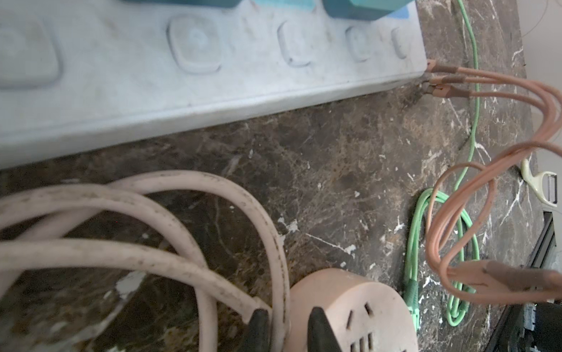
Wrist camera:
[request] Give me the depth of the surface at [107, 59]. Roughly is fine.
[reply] ~65 mm
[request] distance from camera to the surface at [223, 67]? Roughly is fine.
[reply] ~83 mm
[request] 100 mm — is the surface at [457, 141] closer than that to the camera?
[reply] no
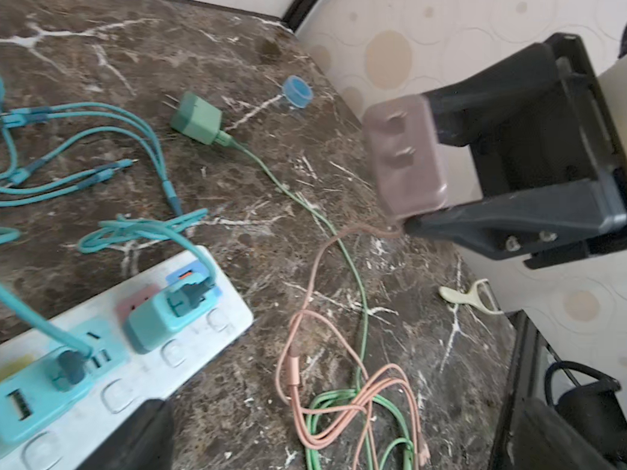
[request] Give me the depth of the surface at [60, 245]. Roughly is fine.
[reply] ~315 mm
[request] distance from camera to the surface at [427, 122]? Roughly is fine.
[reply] ~151 mm
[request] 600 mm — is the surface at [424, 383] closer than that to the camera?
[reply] yes
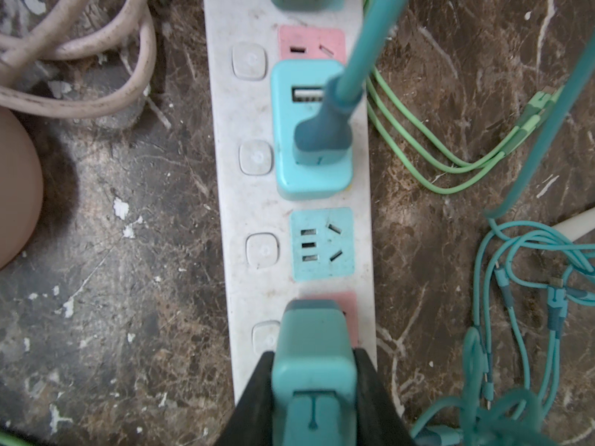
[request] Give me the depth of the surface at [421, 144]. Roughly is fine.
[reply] ~165 mm
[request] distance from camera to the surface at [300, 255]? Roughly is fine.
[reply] ~128 mm
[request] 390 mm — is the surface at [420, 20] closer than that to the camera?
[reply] yes
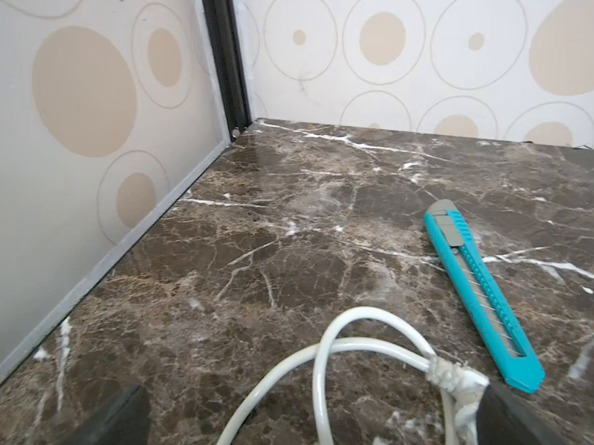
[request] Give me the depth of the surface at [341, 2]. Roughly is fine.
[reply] ~403 mm
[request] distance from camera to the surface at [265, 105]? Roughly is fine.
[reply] ~513 mm
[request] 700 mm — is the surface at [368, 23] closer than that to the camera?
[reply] yes
